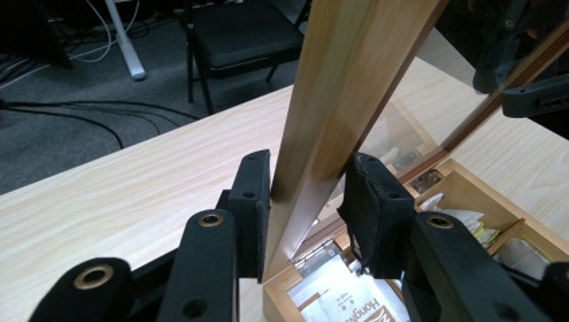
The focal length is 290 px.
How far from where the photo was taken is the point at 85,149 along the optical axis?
1.19 metres

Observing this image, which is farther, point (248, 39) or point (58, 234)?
point (248, 39)

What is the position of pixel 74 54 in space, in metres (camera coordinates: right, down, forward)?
(-1.191, -0.606, 1.636)

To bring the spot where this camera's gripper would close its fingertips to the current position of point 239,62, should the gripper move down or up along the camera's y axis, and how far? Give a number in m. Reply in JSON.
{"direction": "up", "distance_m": 0.332}

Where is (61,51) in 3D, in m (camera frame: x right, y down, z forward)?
(-0.985, -0.483, 1.273)

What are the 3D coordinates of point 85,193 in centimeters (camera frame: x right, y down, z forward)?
(-23.0, 3.8, 33.4)

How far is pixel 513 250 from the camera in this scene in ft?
0.81

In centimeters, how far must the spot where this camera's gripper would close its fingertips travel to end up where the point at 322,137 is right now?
4.1

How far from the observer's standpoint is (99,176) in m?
0.35

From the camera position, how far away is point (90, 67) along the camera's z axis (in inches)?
61.44

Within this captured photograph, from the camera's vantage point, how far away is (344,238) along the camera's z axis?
232 mm

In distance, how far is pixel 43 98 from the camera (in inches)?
54.09

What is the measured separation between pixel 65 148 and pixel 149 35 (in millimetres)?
973

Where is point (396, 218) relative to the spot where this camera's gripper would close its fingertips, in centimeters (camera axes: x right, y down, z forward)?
(2.0, 0.7, -3.8)

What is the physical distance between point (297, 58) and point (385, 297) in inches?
38.15

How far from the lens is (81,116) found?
51.71 inches

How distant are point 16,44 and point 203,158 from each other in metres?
1.55

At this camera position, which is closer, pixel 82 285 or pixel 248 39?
pixel 82 285

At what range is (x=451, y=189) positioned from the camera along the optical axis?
297 mm

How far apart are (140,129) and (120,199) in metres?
1.07

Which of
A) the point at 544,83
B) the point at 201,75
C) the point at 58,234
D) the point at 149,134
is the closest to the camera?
the point at 544,83

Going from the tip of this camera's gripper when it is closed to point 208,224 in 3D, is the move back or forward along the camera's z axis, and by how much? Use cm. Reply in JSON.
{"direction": "back", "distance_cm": 4.4}

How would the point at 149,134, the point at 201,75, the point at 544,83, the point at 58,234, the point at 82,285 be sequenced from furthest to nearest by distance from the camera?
1. the point at 149,134
2. the point at 201,75
3. the point at 58,234
4. the point at 544,83
5. the point at 82,285

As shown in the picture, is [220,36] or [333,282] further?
[220,36]

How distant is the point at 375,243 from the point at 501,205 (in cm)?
25.1

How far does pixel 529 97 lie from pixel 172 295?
24.8 cm

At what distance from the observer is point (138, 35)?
5.954 feet
